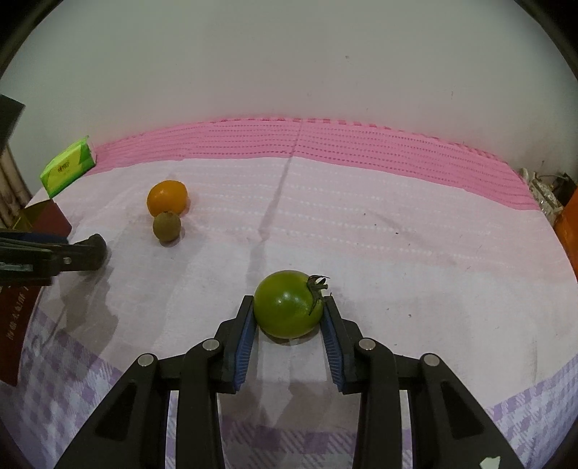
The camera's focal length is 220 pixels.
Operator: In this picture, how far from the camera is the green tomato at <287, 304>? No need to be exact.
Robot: 10 centimetres.
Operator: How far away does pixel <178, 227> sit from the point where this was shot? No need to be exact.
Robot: 16 centimetres.
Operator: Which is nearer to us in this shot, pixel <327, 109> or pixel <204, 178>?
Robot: Pixel <204, 178>.
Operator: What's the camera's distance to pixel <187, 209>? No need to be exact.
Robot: 19 centimetres.
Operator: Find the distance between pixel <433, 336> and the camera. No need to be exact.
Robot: 11 centimetres.
